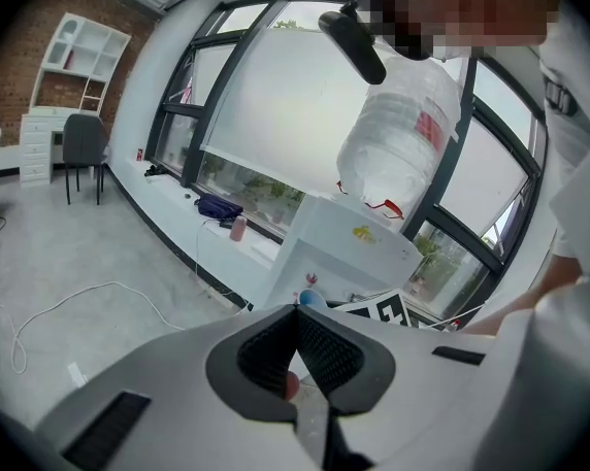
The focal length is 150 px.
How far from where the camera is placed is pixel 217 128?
1.04 meters

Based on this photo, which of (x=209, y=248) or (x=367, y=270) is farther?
(x=209, y=248)

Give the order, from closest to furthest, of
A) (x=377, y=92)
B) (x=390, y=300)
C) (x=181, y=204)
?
(x=390, y=300) < (x=377, y=92) < (x=181, y=204)

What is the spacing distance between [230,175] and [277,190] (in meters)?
0.44

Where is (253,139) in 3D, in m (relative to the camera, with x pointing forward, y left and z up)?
(0.985, 0.304, 0.687)

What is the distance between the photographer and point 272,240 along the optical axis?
3.443ft

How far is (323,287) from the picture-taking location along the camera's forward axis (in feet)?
1.24

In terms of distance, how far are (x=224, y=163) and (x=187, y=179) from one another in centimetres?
36.8

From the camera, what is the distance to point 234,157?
1057 millimetres

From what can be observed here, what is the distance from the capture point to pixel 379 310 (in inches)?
6.16

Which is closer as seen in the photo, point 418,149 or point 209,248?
point 418,149

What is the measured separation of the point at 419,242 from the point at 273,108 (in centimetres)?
142.7

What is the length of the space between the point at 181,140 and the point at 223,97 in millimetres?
741

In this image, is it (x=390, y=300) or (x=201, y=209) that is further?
(x=201, y=209)

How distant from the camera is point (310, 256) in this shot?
0.35m

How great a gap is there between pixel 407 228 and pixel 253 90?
1424mm

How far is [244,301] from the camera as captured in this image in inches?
34.80

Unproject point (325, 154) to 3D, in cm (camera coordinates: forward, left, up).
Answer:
(87.4, -18.6, 50.2)

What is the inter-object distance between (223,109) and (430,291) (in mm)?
2304

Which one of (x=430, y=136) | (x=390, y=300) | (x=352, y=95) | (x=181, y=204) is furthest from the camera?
(x=181, y=204)

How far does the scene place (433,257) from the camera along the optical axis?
0.96m

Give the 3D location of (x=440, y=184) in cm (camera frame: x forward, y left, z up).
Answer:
(62.8, -79.4, 26.8)

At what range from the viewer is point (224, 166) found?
3.760ft
